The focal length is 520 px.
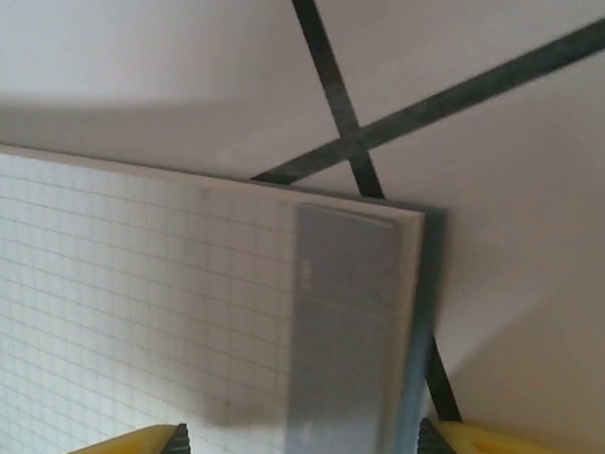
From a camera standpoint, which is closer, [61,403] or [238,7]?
[238,7]

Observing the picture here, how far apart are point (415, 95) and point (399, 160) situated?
0.034 feet

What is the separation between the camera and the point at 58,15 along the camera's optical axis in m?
0.119

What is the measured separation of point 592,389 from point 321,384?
1.68 inches

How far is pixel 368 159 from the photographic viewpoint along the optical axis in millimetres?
90

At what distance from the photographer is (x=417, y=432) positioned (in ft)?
0.306

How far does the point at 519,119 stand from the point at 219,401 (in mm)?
75

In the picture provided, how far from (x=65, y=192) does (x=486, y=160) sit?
8.7 centimetres

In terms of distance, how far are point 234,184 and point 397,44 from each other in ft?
0.121

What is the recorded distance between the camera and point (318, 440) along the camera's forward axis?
0.305ft

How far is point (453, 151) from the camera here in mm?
83

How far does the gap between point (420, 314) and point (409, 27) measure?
0.047 meters

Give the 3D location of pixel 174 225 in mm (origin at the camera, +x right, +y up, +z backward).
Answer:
(-25, 0, -102)

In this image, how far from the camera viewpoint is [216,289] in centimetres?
9.9

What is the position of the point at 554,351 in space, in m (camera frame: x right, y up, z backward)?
(0.039, -0.019, -0.080)

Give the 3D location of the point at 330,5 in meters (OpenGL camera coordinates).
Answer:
(0.005, 0.037, -0.089)

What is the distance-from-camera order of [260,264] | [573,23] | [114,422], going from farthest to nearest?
[114,422] > [260,264] > [573,23]

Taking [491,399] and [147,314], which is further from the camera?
[147,314]

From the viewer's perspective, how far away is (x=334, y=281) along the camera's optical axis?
0.086 meters

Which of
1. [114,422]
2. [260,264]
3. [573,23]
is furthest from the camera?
[114,422]

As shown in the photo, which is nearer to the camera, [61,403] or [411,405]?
[411,405]

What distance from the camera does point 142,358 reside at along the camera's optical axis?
4.40 inches

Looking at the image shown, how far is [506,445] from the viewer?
76 millimetres
